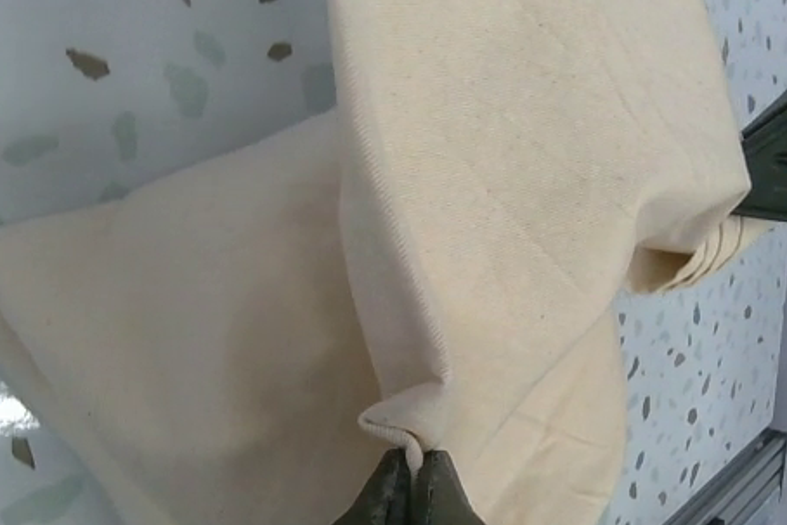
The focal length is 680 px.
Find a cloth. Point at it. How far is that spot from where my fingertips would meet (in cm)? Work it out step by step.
Where the fingertips would meet: pixel (421, 457), depth ≈ 14.8 cm
Cloth: pixel (396, 274), depth ≈ 13.8 cm
Forward = object depth - fingertip depth = 13.8 - 14.8 = -1.0 cm
Right of the fingertips ≈ -0.5 cm
Down from the fingertips ≈ -3.9 cm
Straight-line distance = sqrt(forward^2 + right^2 + down^2) = sqrt((-1.0)^2 + (-0.5)^2 + (-3.9)^2) = 4.1 cm
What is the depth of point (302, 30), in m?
0.265
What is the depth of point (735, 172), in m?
0.202
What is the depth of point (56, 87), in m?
0.207
